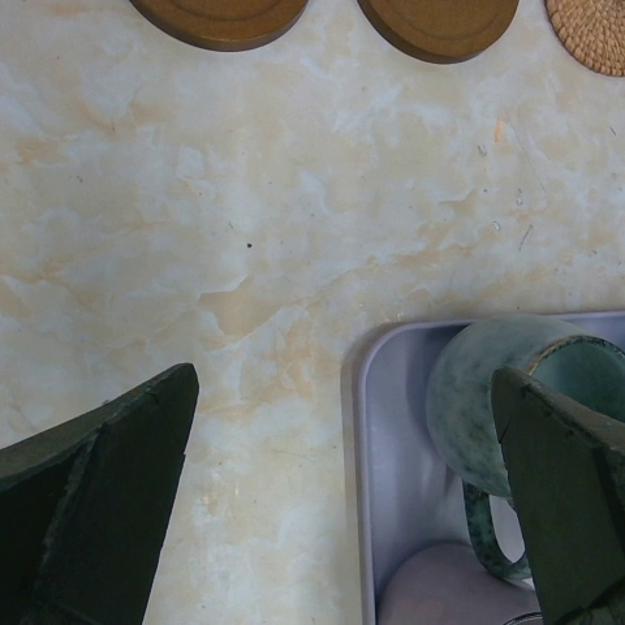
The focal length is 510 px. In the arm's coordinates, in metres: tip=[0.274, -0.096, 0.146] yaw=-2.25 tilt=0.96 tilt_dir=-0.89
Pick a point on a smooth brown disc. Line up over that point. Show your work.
Smooth brown disc: at (214, 25)
Spot straight below the gripper: (276, 363)
Offset right in the image ≈ -0.036 m
Offset up in the image ≈ 0.172 m
Image right, in the arm's axes = (cos(yaw), sin(yaw)) = (cos(-2.25), sin(-2.25)) = (-0.628, -0.778)
Image up, in the arm's axes = (-sin(yaw), cos(yaw)) = (0.778, -0.628)
Move = offset right * image right + offset up * image up = -0.036 * (-0.628, -0.778) + 0.172 * (0.778, -0.628) = (0.156, -0.080) m
Goal = tip + move = (0.274, -0.096) + (0.156, -0.080) = (0.430, -0.176) m
Distance to move = sqrt(0.156^2 + (-0.080)^2) = 0.175 m
Lined up already (within 0.02 m)? 0.175 >= 0.02, so no
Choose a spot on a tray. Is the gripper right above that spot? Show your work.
Tray: at (410, 511)
Spot straight below the gripper: (276, 363)
Offset right in the image ≈ 0.079 m
Offset up in the image ≈ -0.087 m
Image right, in the arm's axes = (cos(yaw), sin(yaw)) = (cos(-2.25), sin(-2.25)) = (-0.628, -0.778)
Image up, in the arm's axes = (-sin(yaw), cos(yaw)) = (0.778, -0.628)
Move = offset right * image right + offset up * image up = 0.079 * (-0.628, -0.778) + (-0.087) * (0.778, -0.628) = (-0.117, -0.007) m
Goal = tip + move = (0.274, -0.096) + (-0.117, -0.007) = (0.157, -0.103) m
Distance to move = sqrt((-0.117)^2 + (-0.007)^2) = 0.117 m
Lined up (within 0.02 m)? 0.117 >= 0.02, so no
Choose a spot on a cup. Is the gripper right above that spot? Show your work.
Cup: at (582, 365)
Spot straight below the gripper: (276, 363)
Offset right in the image ≈ 0.149 m
Offset up in the image ≈ -0.001 m
Image right, in the arm's axes = (cos(yaw), sin(yaw)) = (cos(-2.25), sin(-2.25)) = (-0.628, -0.778)
Image up, in the arm's axes = (-sin(yaw), cos(yaw)) = (0.778, -0.628)
Move = offset right * image right + offset up * image up = 0.149 * (-0.628, -0.778) + (-0.001) * (0.778, -0.628) = (-0.094, -0.115) m
Goal = tip + move = (0.274, -0.096) + (-0.094, -0.115) = (0.180, -0.211) m
Distance to move = sqrt((-0.094)^2 + (-0.115)^2) = 0.149 m
Lined up (within 0.02 m)? 0.149 >= 0.02, so no
